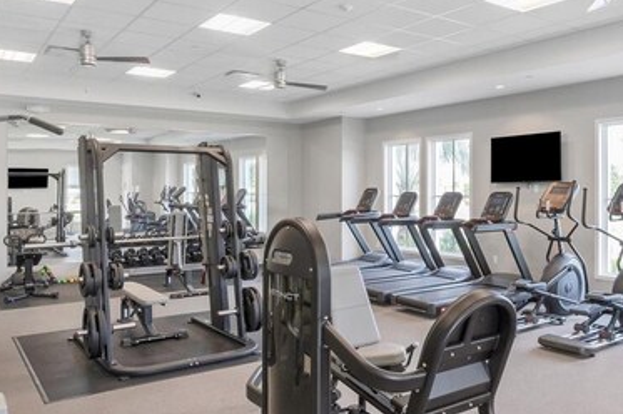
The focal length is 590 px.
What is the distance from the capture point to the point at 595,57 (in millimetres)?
5828

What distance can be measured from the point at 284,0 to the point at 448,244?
5593mm

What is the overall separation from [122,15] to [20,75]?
11.7 feet

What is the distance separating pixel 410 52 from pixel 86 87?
4933mm

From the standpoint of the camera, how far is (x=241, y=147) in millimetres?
15744

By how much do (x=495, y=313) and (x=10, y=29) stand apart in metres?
5.74

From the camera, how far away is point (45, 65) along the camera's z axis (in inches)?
313

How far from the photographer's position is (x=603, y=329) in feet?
17.1

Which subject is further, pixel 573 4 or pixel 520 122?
pixel 520 122

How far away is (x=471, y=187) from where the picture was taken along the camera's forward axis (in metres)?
8.85

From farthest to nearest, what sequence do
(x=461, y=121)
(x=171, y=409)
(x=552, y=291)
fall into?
(x=461, y=121) > (x=552, y=291) > (x=171, y=409)

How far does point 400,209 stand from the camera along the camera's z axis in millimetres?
8587

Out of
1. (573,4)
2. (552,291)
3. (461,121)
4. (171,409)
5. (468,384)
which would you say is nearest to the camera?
(468,384)

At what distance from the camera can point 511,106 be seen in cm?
813

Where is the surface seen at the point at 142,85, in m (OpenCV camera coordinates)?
(-2.58, -1.88, 9.40)

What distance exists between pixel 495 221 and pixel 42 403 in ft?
16.4

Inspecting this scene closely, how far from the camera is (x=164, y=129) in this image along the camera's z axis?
1125 cm

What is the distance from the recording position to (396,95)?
28.1 ft

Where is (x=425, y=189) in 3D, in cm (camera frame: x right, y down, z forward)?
(192, -30, 980)

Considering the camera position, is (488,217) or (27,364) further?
(488,217)

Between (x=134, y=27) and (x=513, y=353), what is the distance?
15.7ft

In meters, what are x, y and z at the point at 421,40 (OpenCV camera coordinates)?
(1.24, -1.86, 6.48)

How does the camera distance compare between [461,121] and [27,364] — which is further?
[461,121]
